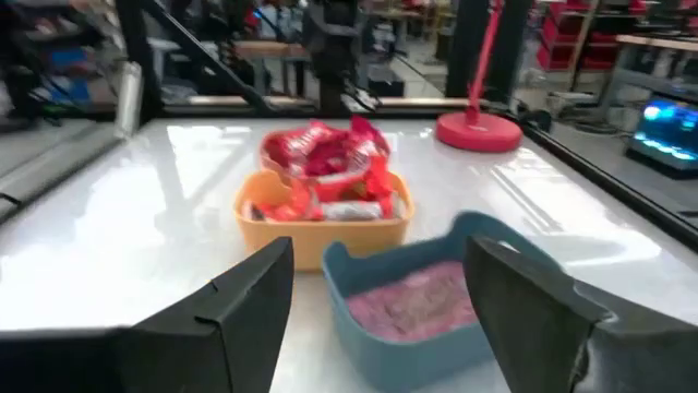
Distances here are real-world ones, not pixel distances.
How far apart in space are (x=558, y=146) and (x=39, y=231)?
27.92 inches

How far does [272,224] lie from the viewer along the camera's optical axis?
281 millimetres

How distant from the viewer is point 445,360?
0.22m

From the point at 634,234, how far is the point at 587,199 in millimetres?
76

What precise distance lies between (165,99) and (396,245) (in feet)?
2.11

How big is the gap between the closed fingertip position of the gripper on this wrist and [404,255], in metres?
0.19

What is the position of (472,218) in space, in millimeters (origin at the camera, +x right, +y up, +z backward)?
(104, -19, -297)

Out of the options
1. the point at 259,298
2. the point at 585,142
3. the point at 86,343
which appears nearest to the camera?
the point at 86,343

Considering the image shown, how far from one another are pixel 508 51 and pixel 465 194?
1970 millimetres

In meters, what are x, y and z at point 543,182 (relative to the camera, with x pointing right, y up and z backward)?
(0.270, 0.019, -0.491)

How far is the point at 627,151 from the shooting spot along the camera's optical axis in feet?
9.32

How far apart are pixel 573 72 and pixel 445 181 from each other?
429.4cm

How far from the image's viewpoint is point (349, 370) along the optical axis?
0.24 metres

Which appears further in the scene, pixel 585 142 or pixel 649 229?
pixel 585 142

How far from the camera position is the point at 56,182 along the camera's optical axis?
464 millimetres

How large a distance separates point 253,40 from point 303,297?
6.242 ft

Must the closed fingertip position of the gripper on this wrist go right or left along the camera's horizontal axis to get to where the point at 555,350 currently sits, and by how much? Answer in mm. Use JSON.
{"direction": "right", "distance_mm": 29}

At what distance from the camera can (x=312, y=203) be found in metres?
0.34

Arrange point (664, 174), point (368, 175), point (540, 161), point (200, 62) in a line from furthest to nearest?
point (664, 174)
point (200, 62)
point (540, 161)
point (368, 175)

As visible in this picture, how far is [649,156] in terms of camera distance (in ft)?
8.63

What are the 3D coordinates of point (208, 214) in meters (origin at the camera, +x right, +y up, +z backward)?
(-0.158, -0.020, -0.404)

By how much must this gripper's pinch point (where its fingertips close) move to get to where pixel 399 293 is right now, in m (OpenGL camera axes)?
(0.029, -0.056, -0.166)

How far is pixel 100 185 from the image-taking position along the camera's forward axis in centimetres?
46.3

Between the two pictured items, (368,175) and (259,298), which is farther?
(368,175)

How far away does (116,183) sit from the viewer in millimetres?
467

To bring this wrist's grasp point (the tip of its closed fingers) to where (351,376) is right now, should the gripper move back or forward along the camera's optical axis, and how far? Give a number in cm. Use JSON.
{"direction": "forward", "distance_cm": 12.3}
